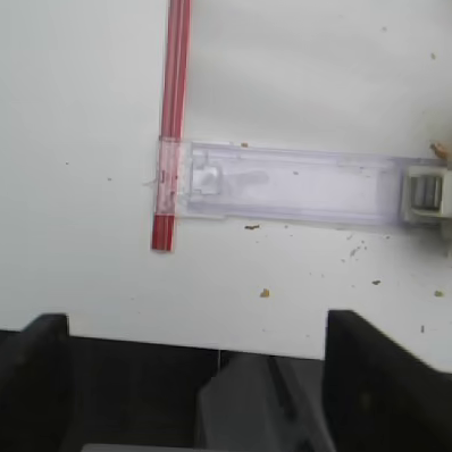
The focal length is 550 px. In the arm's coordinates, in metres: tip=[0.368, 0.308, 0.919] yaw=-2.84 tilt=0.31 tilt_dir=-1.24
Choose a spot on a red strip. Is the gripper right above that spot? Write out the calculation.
Red strip: pixel (176, 10)
Spot straight below the gripper: (196, 260)
Gap right in the image ≈ -0.009 m
Gap up in the image ≈ 0.122 m
Image right, in the arm's axes = (cos(yaw), sin(yaw)) = (cos(-2.84), sin(-2.84)) = (-0.955, -0.297)
Image up, in the arm's axes = (-sin(yaw), cos(yaw)) = (0.297, -0.955)
Move = gap right × image right + gap up × image up = -0.009 × (-0.955, -0.297) + 0.122 × (0.297, -0.955) = (0.045, -0.114) m
Goal = tip + move = (0.368, 0.308) + (0.045, -0.114) = (0.413, 0.194) m
Distance to move = √(0.045² + (-0.114)²) = 0.123 m
Lined up (within 0.02 m)? 0.123 ≥ 0.02, so no
